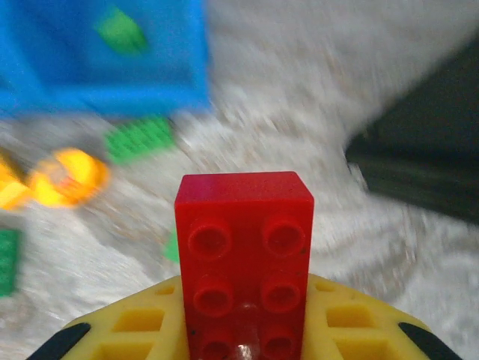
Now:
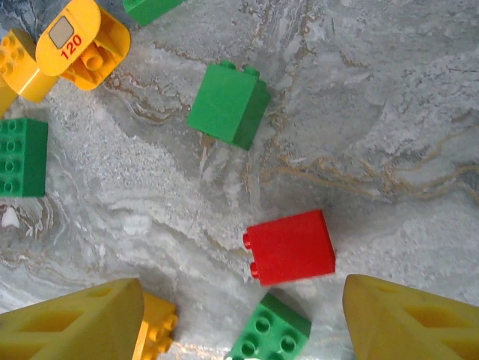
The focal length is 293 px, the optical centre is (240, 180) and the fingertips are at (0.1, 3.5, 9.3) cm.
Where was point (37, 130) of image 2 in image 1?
[17, 237]
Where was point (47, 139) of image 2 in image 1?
[22, 242]
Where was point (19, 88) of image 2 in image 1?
out of view
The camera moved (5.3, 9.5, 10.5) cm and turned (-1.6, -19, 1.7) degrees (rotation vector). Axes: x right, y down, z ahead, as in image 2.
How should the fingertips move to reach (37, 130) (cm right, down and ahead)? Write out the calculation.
In image 1: (17, 237)
Lens distortion: small
With the camera's turn undone = (17, 237) rotated by (1.6, 19, -1.7) degrees = (145, 224)
Parallax in x = 145 − 37 = 108 px
Pixels from centre = 145 − 240 = -95 px
Depth = (focal length × move right − pixels from centre × move ahead) ÷ parallax = (293 × 5.3 − (-95) × 10.5) ÷ 108 = (1552.9 − (-997.5)) ÷ 108 = 2550.4 ÷ 108 = 23.6 cm
Right of the camera ≈ -16.5 cm
Down from the camera ≈ -4.1 cm
Offset = (right, down, depth) − fingertips = (-16.5, -4.1, 23.6) − (0.1, 3.5, 9.3) = (-16.6, -7.6, 14.3) cm
If I closed now, would that point be between the fingertips? no
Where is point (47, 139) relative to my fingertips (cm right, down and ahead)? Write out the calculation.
In image 1: (22, 242)
Lens distortion: small
With the camera's turn undone = (22, 242) rotated by (1.6, 19, -1.7) degrees = (149, 229)
Parallax in x = 149 − 47 = 102 px
Pixels from centre = 149 − 240 = -91 px
Depth = (focal length × move right − pixels from centre × move ahead) ÷ parallax = (293 × 5.3 − (-91) × 10.5) ÷ 102 = (1552.9 − (-955.5)) ÷ 102 = 2508.4 ÷ 102 = 24.6 cm
Right of the camera ≈ -16.4 cm
Down from the camera ≈ -3.5 cm
Offset = (right, down, depth) − fingertips = (-16.4, -3.5, 24.6) − (0.1, 3.5, 9.3) = (-16.5, -7.0, 15.3) cm
If I closed now, would that point be between the fingertips? no
